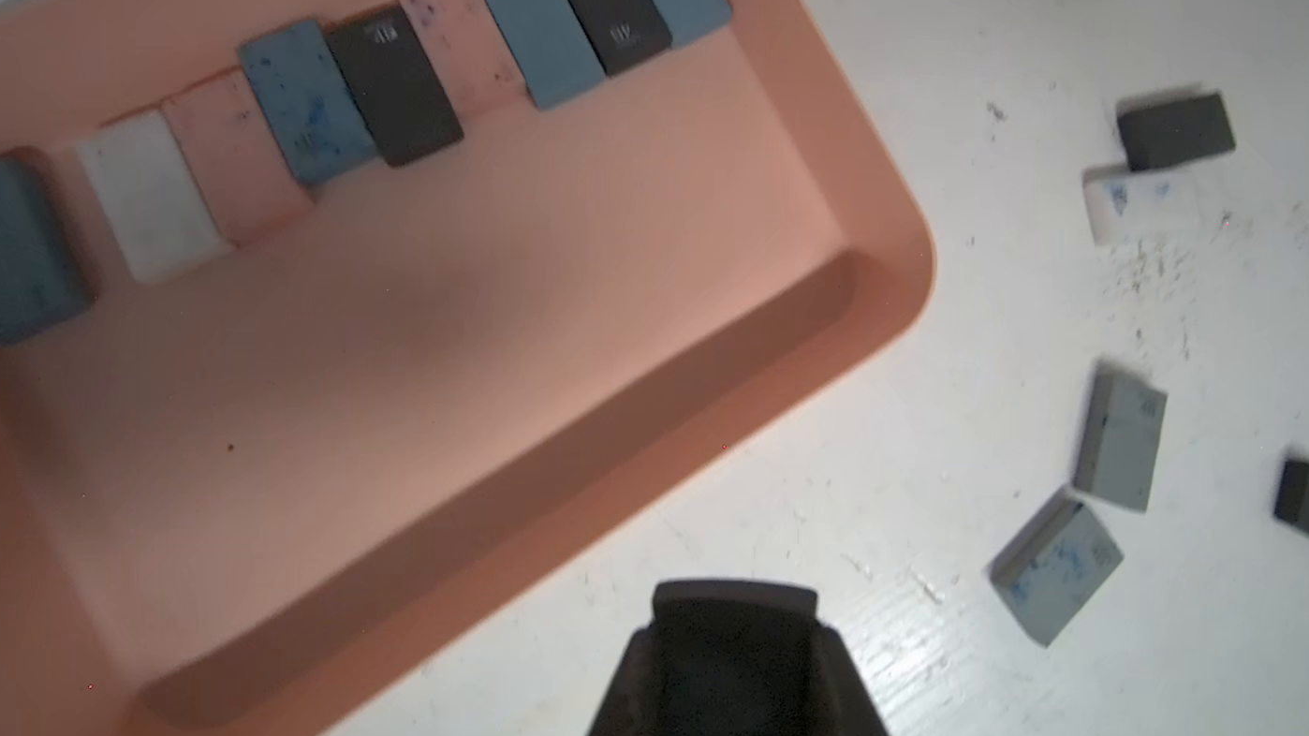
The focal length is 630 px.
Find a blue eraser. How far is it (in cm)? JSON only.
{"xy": [301, 91], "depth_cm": 19.5}
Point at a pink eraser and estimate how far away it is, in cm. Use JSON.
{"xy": [251, 192], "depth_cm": 19.0}
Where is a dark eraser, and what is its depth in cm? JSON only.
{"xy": [1181, 130], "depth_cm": 26.0}
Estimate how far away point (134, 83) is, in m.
0.189
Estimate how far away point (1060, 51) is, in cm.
26.4
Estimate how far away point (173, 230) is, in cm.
18.5
